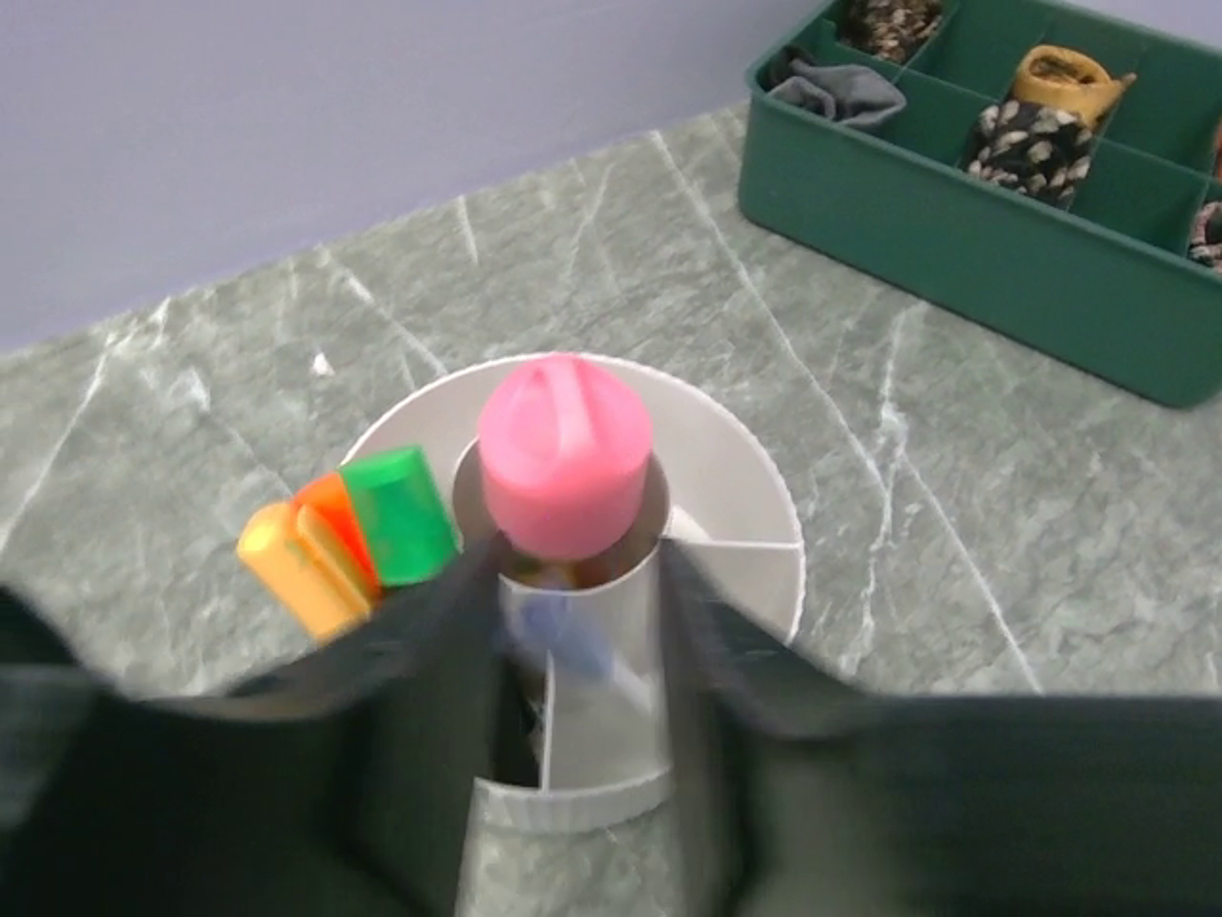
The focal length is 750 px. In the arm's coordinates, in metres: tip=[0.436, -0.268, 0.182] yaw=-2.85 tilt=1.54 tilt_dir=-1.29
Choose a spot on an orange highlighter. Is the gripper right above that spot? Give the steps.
Orange highlighter: pixel (306, 560)
Spot straight below the gripper: (573, 699)
Gap right in the picture ≈ -0.069 m
Gap up in the picture ≈ 0.018 m
Picture right, in the arm's axes = (cos(yaw), sin(yaw)) = (cos(-2.85), sin(-2.85)) = (-0.958, -0.287)
Picture up, in the arm's axes = (-sin(yaw), cos(yaw)) = (0.287, -0.958)
Move = gap right · picture right + gap up · picture up = -0.069 · (-0.958, -0.287) + 0.018 · (0.287, -0.958) = (0.071, 0.003) m
Goal = tip + move = (0.436, -0.268) + (0.071, 0.003) = (0.507, -0.265) m
Distance to move = √(0.071² + 0.003²) = 0.071 m
Lined up (within 0.02 m)? 0.071 ≥ 0.02, so no
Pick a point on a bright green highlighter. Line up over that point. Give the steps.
Bright green highlighter: pixel (398, 512)
Spot straight below the gripper: (573, 699)
Gap right in the picture ≈ -0.046 m
Gap up in the picture ≈ 0.027 m
Picture right, in the arm's axes = (cos(yaw), sin(yaw)) = (cos(-2.85), sin(-2.85)) = (-0.958, -0.287)
Picture up, in the arm's axes = (-sin(yaw), cos(yaw)) = (0.287, -0.958)
Move = gap right · picture right + gap up · picture up = -0.046 · (-0.958, -0.287) + 0.027 · (0.287, -0.958) = (0.052, -0.013) m
Goal = tip + move = (0.436, -0.268) + (0.052, -0.013) = (0.488, -0.281) m
Distance to move = √(0.052² + (-0.013)²) = 0.054 m
Lined up before the move (within 0.02 m)? 0.054 ≥ 0.02, so no
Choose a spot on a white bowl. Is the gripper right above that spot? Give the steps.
White bowl: pixel (745, 501)
Spot straight below the gripper: (573, 699)
Gap right in the picture ≈ 0.056 m
Gap up in the picture ≈ 0.068 m
Picture right, in the arm's axes = (cos(yaw), sin(yaw)) = (cos(-2.85), sin(-2.85)) = (-0.958, -0.287)
Picture up, in the arm's axes = (-sin(yaw), cos(yaw)) = (0.287, -0.958)
Move = gap right · picture right + gap up · picture up = 0.056 · (-0.958, -0.287) + 0.068 · (0.287, -0.958) = (-0.034, -0.081) m
Goal = tip + move = (0.436, -0.268) + (-0.034, -0.081) = (0.402, -0.349) m
Distance to move = √((-0.034)² + (-0.081)²) = 0.088 m
Lined up (within 0.02 m)? 0.088 ≥ 0.02, so no
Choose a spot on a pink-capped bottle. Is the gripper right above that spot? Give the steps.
Pink-capped bottle: pixel (564, 455)
Spot straight below the gripper: (573, 699)
Gap right in the picture ≈ -0.003 m
Gap up in the picture ≈ 0.027 m
Picture right, in the arm's axes = (cos(yaw), sin(yaw)) = (cos(-2.85), sin(-2.85)) = (-0.958, -0.287)
Picture up, in the arm's axes = (-sin(yaw), cos(yaw)) = (0.287, -0.958)
Move = gap right · picture right + gap up · picture up = -0.003 · (-0.958, -0.287) + 0.027 · (0.287, -0.958) = (0.011, -0.025) m
Goal = tip + move = (0.436, -0.268) + (0.011, -0.025) = (0.447, -0.293) m
Distance to move = √(0.011² + (-0.025)²) = 0.027 m
Lined up (within 0.02 m)? 0.027 ≥ 0.02, so no
